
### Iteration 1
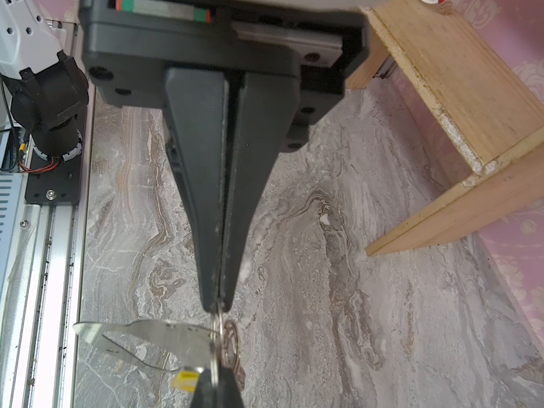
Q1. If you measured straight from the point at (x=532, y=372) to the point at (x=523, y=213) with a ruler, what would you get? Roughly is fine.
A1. Approx. 25 centimeters.

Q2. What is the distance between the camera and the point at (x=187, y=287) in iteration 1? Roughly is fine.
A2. Approx. 40 centimeters.


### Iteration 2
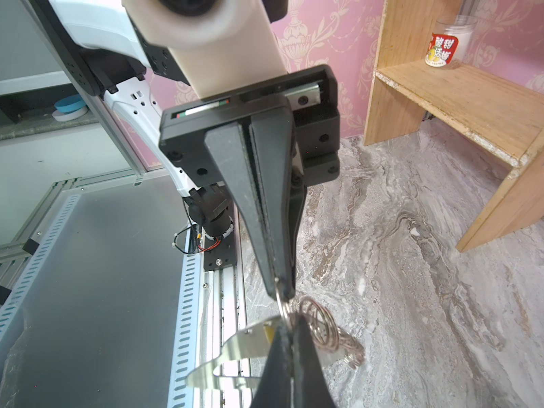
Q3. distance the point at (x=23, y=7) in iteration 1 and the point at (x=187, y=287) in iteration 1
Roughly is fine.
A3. Approx. 36 centimeters.

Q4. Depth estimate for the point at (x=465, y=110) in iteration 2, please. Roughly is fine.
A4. Approx. 39 centimeters.

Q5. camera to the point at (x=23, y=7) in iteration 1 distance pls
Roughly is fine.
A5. Approx. 28 centimeters.

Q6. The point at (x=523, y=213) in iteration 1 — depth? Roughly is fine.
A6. Approx. 64 centimeters.

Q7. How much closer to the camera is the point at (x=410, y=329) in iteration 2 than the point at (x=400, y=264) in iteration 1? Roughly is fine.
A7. 19 centimeters.

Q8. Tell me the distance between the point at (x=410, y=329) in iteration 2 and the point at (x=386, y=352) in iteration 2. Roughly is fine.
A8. Approx. 6 centimeters.

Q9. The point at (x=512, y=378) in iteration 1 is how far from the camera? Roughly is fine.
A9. Approx. 53 centimeters.

